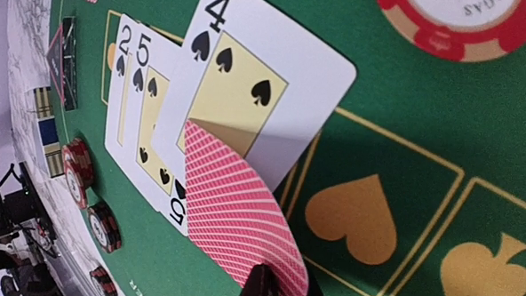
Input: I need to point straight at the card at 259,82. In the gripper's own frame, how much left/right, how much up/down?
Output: left: 0.6 cm; up: 5.6 cm
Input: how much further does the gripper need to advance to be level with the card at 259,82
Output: 3.2 cm
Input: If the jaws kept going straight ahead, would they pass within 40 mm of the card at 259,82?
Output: no
